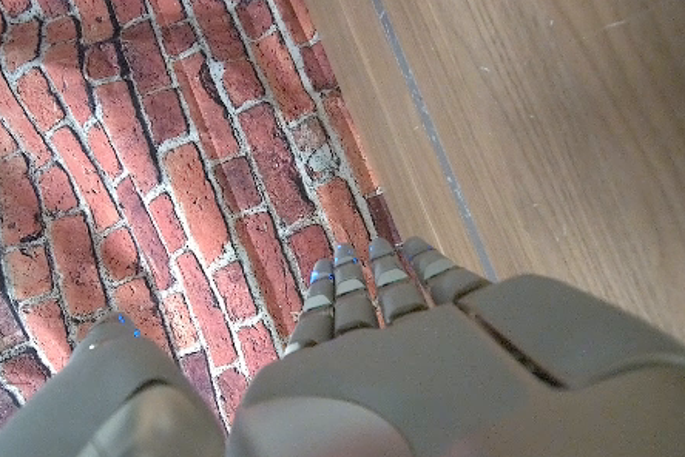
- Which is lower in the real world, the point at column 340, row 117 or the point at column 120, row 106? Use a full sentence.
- Of the point at column 340, row 117 and the point at column 120, row 106, the point at column 340, row 117 is lower.
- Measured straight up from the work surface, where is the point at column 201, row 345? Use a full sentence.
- Relative to the work surface, the height of the point at column 201, row 345 is 373 mm.
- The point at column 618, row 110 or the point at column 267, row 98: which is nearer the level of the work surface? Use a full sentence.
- Of the point at column 618, row 110 and the point at column 267, row 98, the point at column 618, row 110 is lower.
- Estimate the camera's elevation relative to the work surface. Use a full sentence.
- The lens's height over the work surface is 135 mm.
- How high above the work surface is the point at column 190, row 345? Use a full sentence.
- The point at column 190, row 345 is 396 mm above the work surface.
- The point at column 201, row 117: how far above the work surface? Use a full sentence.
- Measured up from the work surface, the point at column 201, row 117 is at 232 mm.
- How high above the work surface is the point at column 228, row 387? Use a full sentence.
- Relative to the work surface, the height of the point at column 228, row 387 is 348 mm.
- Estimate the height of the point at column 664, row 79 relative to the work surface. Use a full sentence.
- The point at column 664, row 79 is 0 mm above the work surface.
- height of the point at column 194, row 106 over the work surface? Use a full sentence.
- Measured up from the work surface, the point at column 194, row 106 is at 238 mm.
